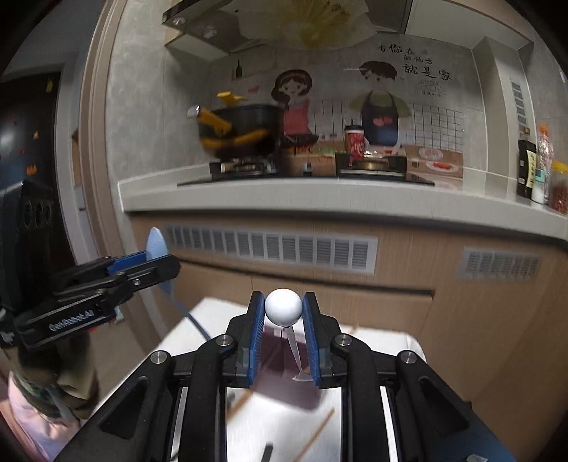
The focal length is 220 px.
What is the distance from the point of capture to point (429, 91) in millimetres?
605

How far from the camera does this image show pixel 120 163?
1.904ft

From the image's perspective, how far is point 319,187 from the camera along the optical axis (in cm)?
37.5

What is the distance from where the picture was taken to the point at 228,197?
1.468 feet

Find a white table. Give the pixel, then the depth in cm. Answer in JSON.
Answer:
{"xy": [376, 341], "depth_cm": 42.0}

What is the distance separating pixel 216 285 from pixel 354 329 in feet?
1.28

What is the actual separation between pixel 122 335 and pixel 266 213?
137.2 cm

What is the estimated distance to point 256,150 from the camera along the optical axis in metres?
0.65

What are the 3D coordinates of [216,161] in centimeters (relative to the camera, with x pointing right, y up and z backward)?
(-23.2, 28.0, -70.9)

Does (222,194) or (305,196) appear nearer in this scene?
(305,196)

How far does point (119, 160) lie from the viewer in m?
0.57

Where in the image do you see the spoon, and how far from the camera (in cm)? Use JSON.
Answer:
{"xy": [156, 245], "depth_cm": 15.2}

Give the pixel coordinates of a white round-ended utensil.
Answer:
(283, 307)

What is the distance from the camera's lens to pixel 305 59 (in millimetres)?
736

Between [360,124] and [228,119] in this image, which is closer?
[228,119]

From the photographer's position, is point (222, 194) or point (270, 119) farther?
point (270, 119)

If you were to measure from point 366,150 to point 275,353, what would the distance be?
83.4 centimetres

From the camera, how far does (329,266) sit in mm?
449

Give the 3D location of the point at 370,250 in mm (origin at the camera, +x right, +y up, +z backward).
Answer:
(172, -19, -406)

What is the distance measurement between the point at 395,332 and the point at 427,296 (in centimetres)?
11.4
